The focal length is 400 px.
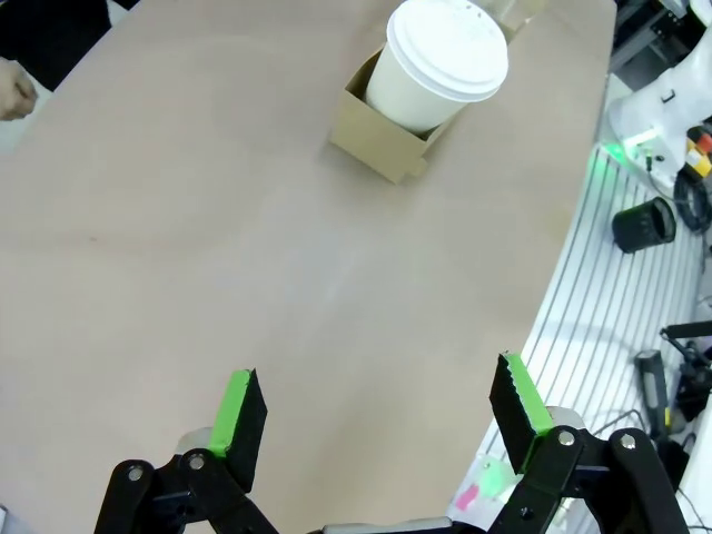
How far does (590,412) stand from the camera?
0.56 m

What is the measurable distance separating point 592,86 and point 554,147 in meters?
0.17

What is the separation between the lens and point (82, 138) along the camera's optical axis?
1.143ft

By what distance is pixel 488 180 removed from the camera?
42.7 centimetres

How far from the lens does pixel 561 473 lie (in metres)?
0.07

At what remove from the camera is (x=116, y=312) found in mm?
333

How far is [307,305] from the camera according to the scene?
1.208 feet

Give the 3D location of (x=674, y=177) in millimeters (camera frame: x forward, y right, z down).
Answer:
(654, 683, -204)

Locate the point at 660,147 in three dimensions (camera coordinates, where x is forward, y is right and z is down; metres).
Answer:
(0.602, 0.596, -0.245)

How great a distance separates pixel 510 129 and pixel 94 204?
47.4 cm

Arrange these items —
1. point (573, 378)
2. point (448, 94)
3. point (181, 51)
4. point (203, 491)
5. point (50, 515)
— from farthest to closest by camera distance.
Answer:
point (573, 378) > point (181, 51) > point (50, 515) > point (448, 94) > point (203, 491)

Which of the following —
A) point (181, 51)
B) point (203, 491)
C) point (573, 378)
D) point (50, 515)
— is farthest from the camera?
point (573, 378)

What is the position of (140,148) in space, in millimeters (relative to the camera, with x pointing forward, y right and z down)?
(360, -221, -128)

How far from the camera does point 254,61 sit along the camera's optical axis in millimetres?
398

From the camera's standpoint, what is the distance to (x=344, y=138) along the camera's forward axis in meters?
0.38

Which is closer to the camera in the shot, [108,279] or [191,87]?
[108,279]

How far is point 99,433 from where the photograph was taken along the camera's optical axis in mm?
310

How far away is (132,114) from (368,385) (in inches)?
14.65

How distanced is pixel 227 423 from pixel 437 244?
32.6cm

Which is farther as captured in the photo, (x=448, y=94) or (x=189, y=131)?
(x=189, y=131)

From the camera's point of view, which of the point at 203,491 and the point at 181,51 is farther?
the point at 181,51

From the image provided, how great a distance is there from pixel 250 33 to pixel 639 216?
663mm

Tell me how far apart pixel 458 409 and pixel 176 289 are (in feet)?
0.97
